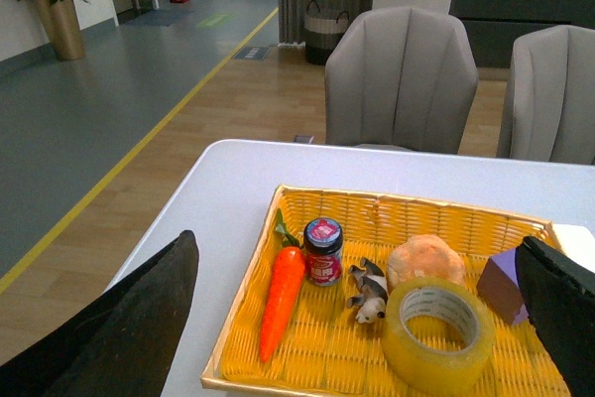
[INFO] in-plane offset from the tool axis to the carrot: left 4 centimetres, then down 28 centimetres
[INFO] lateral gap from the fingertips to the purple block: right 20 centimetres
[INFO] approach-axis distance from fingertips to the small jar: 28 centimetres
[INFO] Image vertical correction to aim the gripper at the purple block: down
